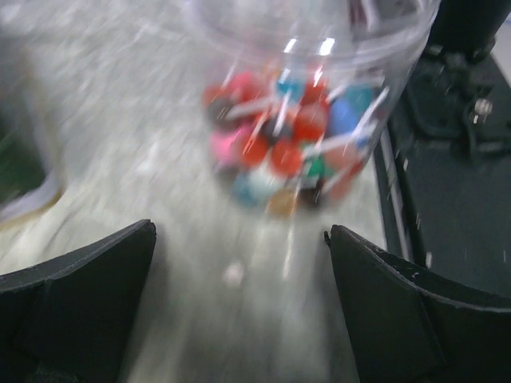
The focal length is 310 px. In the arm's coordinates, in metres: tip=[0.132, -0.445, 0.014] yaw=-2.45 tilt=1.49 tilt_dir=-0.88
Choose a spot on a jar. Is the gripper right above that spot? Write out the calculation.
Jar: at (323, 79)
Spot straight below the gripper: (242, 236)
Gap right in the picture ≈ 0.031 m
Gap up in the picture ≈ 0.029 m
Picture right, in the arm's axes = (cos(yaw), sin(yaw)) = (cos(-2.45), sin(-2.45)) = (-0.770, -0.638)
Picture up, in the arm's axes = (-sin(yaw), cos(yaw)) = (0.638, -0.770)
Move = gap right * picture right + gap up * picture up = 0.031 * (-0.770, -0.638) + 0.029 * (0.638, -0.770) = (-0.005, -0.042) m
Goal = tip + move = (0.132, -0.445) + (-0.005, -0.042) = (0.127, -0.487) m
Distance to move = sqrt((-0.005)^2 + (-0.042)^2) = 0.042 m
Lined up (within 0.02 m)? 0.042 >= 0.02, so no
